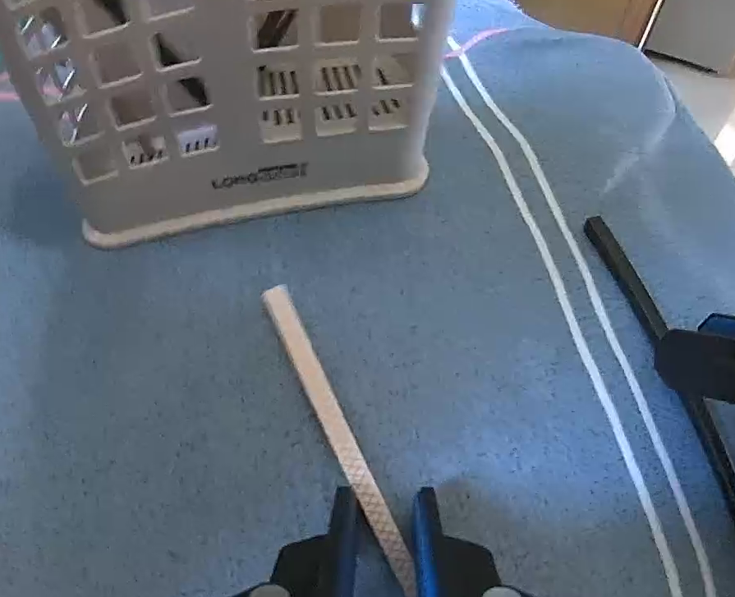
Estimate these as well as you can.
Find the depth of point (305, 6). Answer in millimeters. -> 102 millimeters
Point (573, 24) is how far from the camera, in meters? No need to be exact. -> 0.92 meters
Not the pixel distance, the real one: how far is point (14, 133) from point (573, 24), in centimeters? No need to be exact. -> 109 centimeters
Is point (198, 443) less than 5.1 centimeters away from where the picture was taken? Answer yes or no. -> no
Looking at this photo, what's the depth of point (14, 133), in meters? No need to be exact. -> 0.17 meters
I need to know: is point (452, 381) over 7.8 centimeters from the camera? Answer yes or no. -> yes
